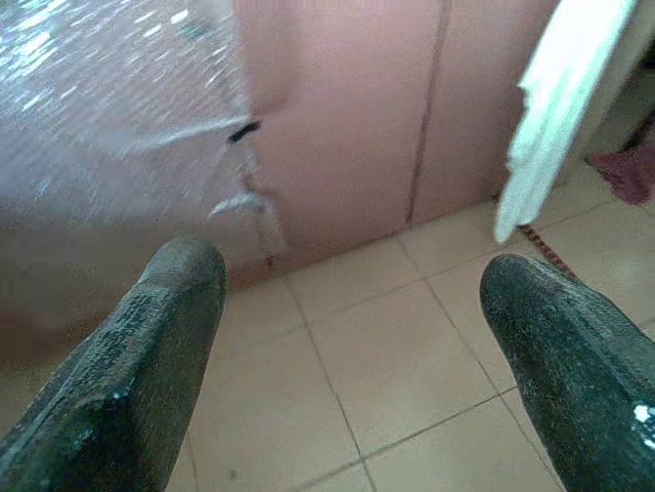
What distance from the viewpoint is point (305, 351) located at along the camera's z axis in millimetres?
884

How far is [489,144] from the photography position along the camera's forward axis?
0.898 m

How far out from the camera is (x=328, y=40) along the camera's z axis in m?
0.579

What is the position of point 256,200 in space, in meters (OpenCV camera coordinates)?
(-0.136, -0.085, 0.759)

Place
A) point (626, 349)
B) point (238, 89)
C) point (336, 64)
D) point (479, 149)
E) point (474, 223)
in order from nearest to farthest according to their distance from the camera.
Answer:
point (626, 349) → point (238, 89) → point (336, 64) → point (479, 149) → point (474, 223)

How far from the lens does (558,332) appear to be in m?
0.072

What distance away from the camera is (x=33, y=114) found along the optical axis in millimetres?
464

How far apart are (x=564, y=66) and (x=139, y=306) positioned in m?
0.775

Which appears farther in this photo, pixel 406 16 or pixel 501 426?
pixel 501 426

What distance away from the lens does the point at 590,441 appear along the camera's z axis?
64 mm

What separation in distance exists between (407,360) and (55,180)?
2.267 feet

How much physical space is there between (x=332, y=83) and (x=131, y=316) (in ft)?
2.056

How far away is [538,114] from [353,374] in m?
0.607

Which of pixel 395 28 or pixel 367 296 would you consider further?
pixel 367 296

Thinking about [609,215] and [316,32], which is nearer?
[316,32]

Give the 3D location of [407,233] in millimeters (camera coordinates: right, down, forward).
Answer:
(193, -34, 1029)

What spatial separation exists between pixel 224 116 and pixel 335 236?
455mm

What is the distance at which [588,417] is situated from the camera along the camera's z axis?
6.4 cm

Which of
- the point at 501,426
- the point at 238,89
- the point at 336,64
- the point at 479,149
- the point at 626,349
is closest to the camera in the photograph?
the point at 626,349

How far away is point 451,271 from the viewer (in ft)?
3.132

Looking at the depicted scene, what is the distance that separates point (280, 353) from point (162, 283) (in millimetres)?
842

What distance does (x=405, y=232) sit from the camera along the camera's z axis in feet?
3.385

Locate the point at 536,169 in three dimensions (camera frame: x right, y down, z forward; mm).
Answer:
(411, -154, 818)
